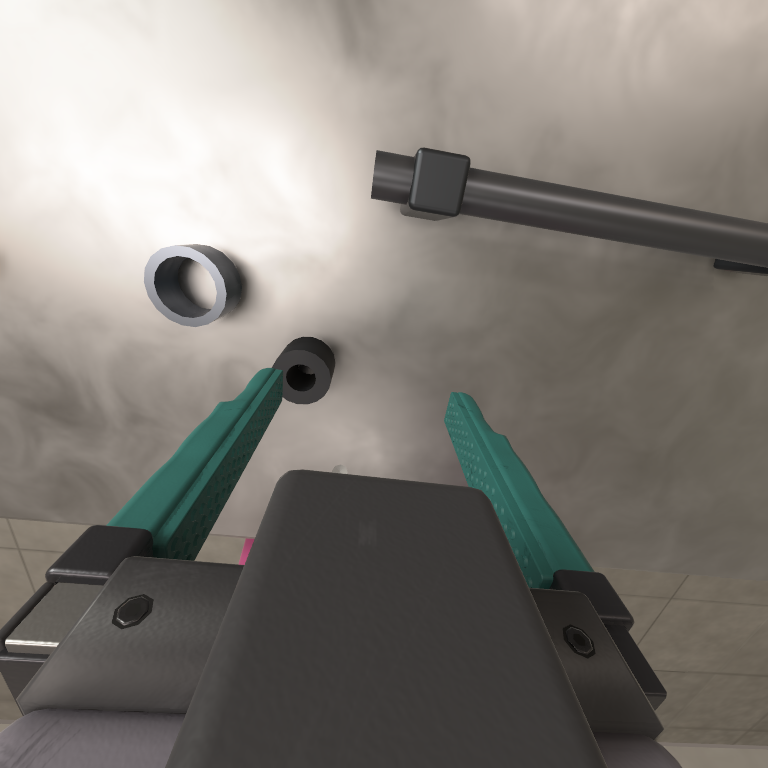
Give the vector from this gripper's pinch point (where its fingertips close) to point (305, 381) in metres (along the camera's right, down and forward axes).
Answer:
(-0.046, -0.008, 0.068)

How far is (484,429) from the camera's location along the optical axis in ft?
0.443

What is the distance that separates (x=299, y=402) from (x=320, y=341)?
0.045 metres

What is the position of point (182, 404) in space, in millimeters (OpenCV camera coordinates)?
(-151, 15, 256)

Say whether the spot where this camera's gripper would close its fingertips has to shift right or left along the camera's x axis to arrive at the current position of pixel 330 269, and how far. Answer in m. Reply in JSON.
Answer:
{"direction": "left", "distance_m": 0.026}

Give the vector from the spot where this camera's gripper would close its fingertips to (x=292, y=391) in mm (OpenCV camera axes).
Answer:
(-51, -1, 53)

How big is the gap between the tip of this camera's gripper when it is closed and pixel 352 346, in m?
0.082

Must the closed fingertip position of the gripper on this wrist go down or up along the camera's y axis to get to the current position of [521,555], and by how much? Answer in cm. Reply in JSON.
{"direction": "down", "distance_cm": 3.7}

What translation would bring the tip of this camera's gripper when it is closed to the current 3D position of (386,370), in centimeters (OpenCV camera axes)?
(1.0, -1.6, 8.2)

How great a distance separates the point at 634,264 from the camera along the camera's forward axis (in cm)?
22.6

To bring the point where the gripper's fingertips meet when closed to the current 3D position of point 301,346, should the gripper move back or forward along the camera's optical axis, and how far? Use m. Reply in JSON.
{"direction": "forward", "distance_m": 0.049}

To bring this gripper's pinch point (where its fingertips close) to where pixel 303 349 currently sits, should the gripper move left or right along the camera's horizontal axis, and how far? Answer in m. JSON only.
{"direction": "left", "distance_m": 0.042}

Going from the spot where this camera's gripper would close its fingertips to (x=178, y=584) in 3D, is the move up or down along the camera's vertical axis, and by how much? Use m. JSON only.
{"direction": "down", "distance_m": 0.025}

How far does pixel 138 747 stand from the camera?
0.118 feet

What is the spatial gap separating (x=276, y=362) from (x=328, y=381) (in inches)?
1.35

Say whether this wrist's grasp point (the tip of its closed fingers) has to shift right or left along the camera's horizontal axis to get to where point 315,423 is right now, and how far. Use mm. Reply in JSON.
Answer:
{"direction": "left", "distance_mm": 45}

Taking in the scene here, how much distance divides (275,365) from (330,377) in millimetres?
35

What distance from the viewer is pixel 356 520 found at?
1.64 inches

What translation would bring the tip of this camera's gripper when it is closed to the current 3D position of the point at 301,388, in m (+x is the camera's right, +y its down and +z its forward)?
(-0.046, -0.003, 0.058)

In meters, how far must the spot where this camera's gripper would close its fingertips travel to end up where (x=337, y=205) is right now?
0.121
